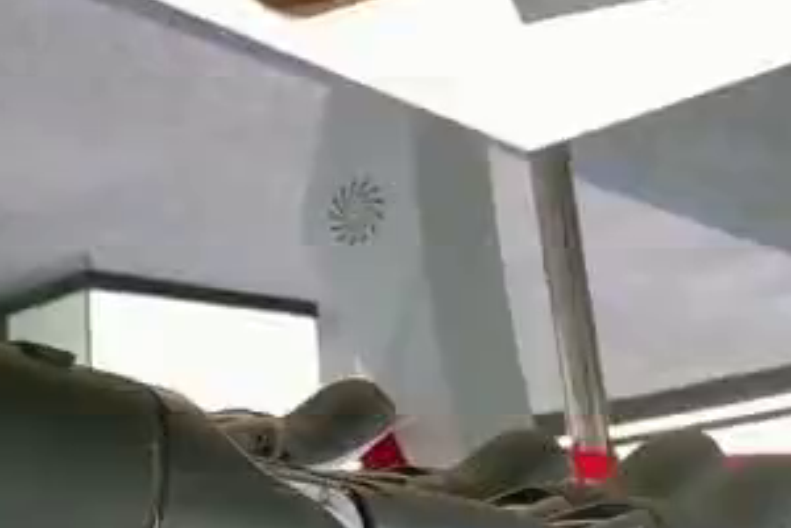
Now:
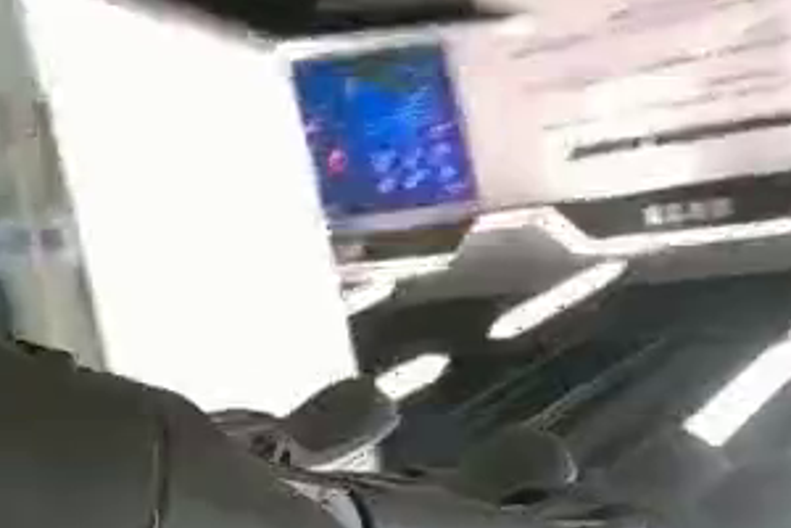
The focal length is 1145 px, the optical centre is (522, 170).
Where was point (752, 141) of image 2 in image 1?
out of view
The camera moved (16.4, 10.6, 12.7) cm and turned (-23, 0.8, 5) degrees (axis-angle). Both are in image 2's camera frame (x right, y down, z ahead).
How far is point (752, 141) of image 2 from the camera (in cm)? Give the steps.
Match in image 1: out of view, so can't triangulate
Estimated depth ≈ 796.2 cm
